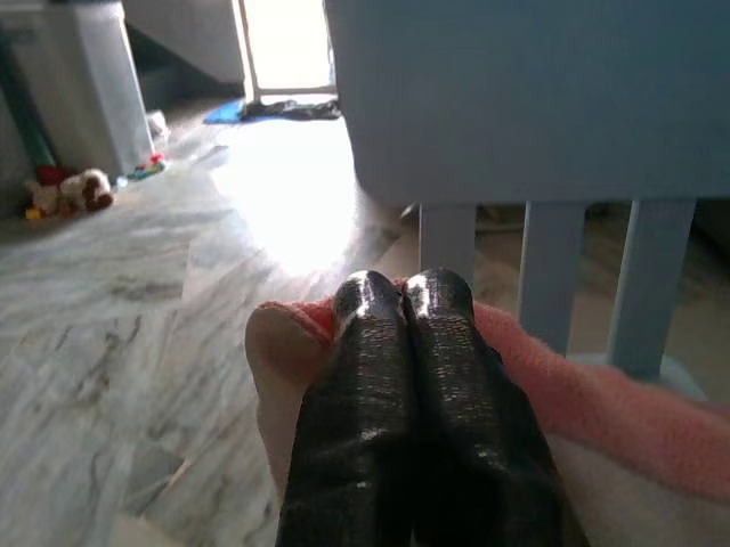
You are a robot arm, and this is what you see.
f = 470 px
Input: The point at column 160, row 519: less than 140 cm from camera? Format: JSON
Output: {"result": true}
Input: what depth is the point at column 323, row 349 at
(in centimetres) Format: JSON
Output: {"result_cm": 9.6}
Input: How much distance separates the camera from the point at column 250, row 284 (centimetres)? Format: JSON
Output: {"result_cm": 113.6}
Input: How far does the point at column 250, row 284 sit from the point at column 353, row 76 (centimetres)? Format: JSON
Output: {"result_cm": 84.9}
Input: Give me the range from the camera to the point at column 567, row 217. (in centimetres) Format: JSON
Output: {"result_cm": 40.1}
